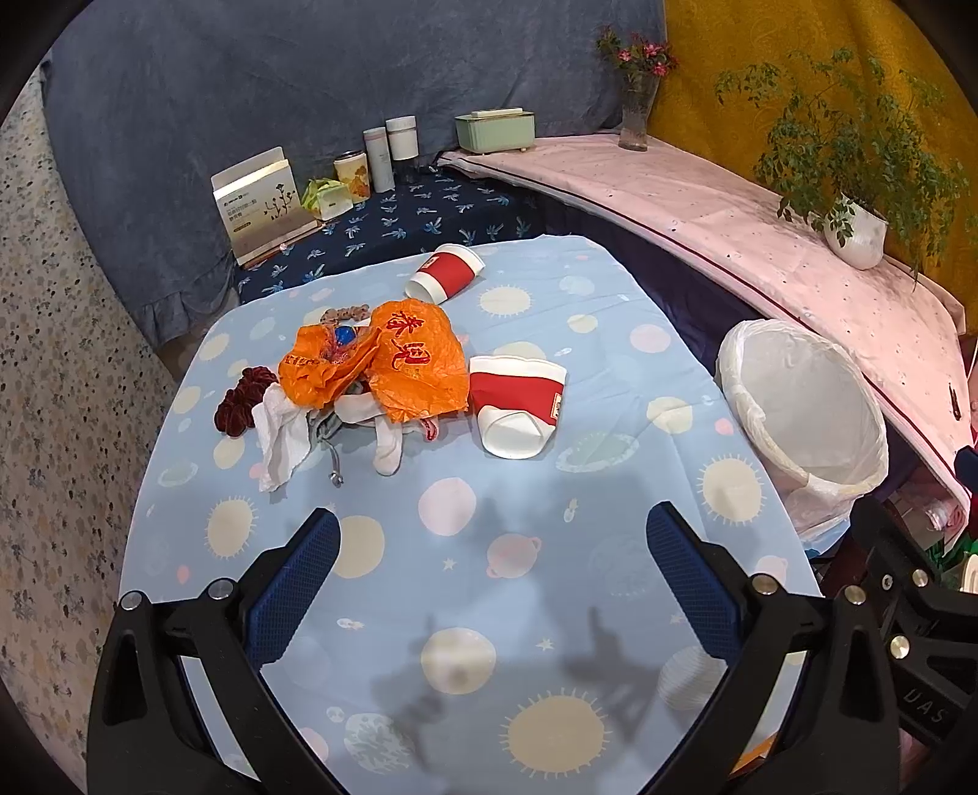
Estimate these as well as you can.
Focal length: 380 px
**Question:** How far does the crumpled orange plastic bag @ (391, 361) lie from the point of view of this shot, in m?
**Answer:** 0.308

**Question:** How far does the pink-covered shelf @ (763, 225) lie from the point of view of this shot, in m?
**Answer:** 0.557

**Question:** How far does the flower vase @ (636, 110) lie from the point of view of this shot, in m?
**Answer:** 0.861

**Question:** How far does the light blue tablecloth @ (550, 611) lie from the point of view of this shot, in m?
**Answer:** 0.224

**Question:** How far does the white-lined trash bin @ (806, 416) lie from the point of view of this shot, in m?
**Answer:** 0.405

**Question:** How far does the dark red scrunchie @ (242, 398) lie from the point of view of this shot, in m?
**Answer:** 0.358

